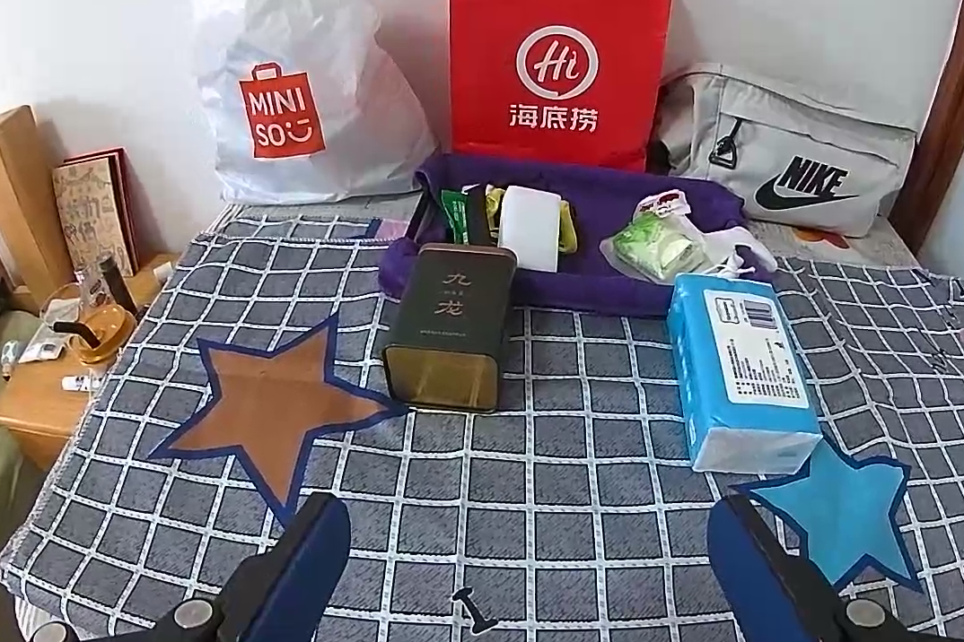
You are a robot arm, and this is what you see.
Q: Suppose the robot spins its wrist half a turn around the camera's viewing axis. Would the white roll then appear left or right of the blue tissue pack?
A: right
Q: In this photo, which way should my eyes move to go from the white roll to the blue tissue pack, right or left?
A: right
